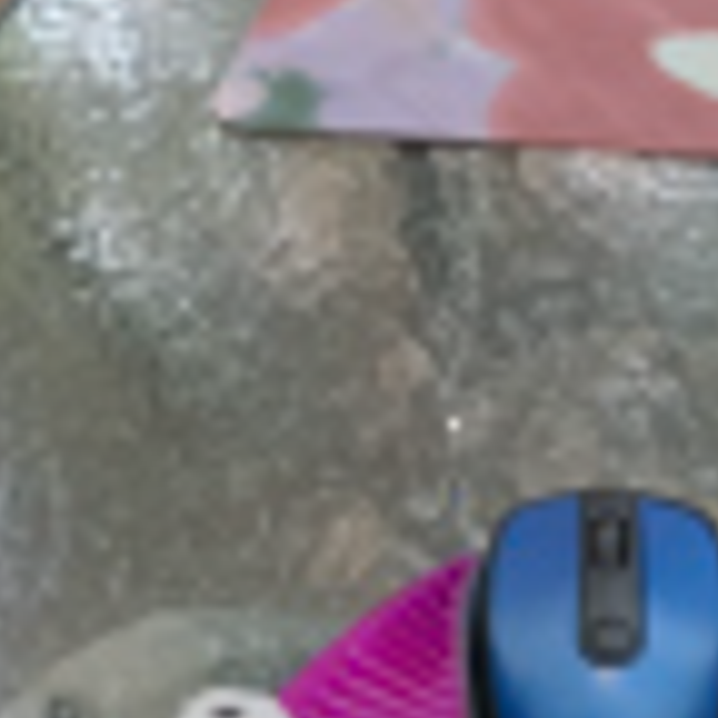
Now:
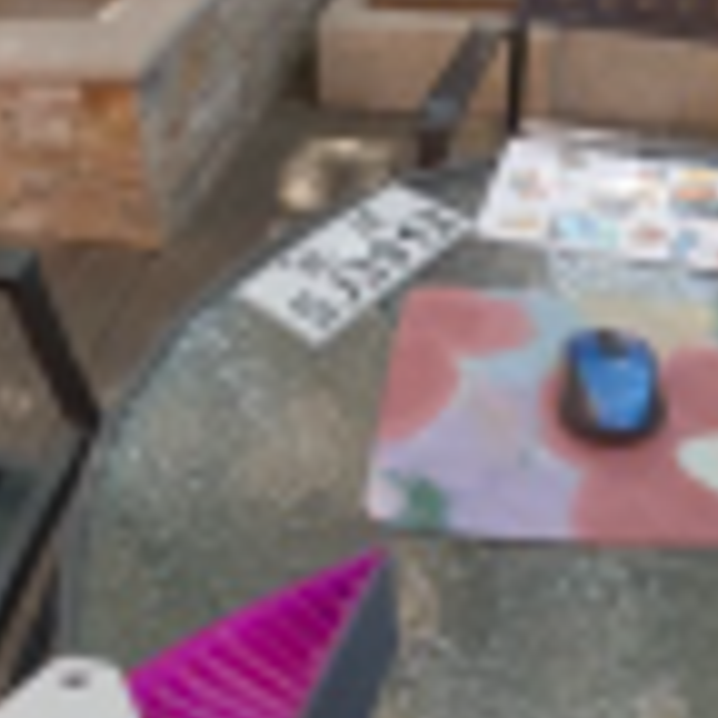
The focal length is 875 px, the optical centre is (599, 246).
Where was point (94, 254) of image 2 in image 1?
hidden
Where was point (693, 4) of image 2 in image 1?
out of view
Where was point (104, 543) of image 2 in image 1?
out of view
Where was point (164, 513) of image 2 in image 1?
out of view
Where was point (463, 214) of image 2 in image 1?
out of view
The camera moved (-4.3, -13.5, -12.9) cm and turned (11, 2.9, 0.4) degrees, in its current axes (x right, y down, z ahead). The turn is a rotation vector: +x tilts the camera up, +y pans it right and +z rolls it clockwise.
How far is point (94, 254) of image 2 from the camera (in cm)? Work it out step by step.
In image 1: hidden, so can't triangulate
Estimated depth ≈ 170.3 cm
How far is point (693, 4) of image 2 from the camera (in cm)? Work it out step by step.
In image 1: out of view, so can't triangulate
Estimated depth ≈ 135.3 cm
